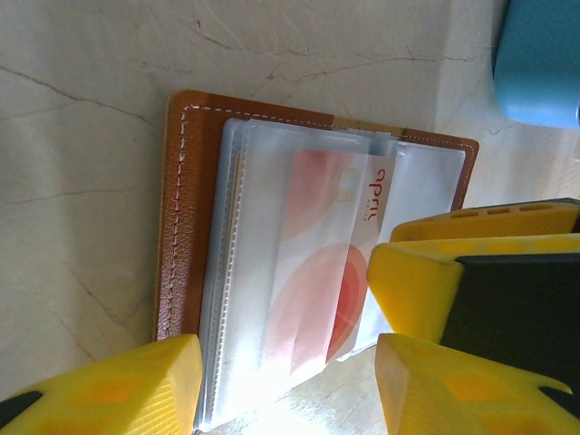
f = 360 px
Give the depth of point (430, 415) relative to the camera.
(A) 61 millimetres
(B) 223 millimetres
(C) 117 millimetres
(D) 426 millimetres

A

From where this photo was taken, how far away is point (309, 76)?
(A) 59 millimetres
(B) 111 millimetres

B

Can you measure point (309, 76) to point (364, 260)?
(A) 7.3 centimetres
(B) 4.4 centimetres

A

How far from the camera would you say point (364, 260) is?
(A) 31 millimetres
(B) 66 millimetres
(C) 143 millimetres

C

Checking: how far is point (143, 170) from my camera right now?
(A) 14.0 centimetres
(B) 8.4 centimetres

B

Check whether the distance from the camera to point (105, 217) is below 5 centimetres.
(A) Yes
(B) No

B

